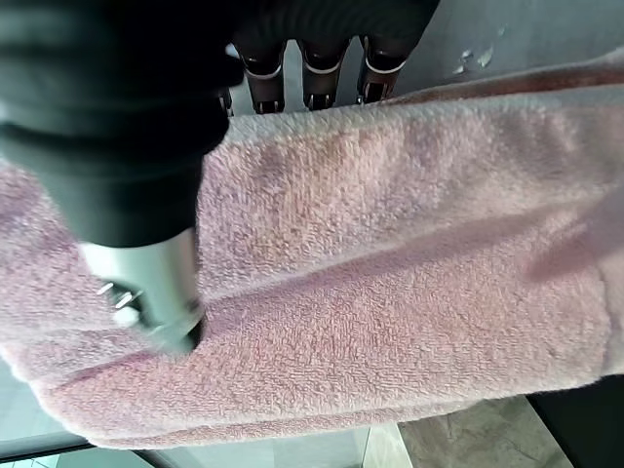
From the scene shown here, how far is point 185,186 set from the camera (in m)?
0.061

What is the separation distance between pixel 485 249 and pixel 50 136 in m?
0.166

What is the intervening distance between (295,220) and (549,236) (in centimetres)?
12.9

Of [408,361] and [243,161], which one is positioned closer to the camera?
[243,161]

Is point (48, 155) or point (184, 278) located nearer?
point (48, 155)

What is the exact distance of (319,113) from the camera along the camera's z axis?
99mm

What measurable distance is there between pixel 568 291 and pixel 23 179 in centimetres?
24.0

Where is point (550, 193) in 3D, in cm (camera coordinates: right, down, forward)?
(10.7, -2.4, 13.1)

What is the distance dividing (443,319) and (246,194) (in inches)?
4.64

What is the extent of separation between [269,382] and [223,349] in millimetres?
28

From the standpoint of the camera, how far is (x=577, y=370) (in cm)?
16.2

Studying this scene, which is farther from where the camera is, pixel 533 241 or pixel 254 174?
pixel 533 241

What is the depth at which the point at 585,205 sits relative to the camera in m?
0.141

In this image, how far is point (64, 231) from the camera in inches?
4.38

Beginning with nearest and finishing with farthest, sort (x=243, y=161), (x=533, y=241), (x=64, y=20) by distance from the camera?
(x=64, y=20)
(x=243, y=161)
(x=533, y=241)

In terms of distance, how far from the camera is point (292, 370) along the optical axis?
0.150 meters

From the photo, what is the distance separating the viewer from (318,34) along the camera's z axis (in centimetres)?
6.7

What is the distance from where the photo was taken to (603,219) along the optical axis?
5.66 inches

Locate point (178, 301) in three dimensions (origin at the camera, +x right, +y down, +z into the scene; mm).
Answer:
(-31, 14, 81)

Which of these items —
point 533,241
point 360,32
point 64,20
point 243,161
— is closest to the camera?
point 64,20

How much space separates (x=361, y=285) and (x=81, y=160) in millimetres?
126

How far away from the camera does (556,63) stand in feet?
0.539

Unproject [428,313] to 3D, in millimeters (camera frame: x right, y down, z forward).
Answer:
(66, 32, 154)
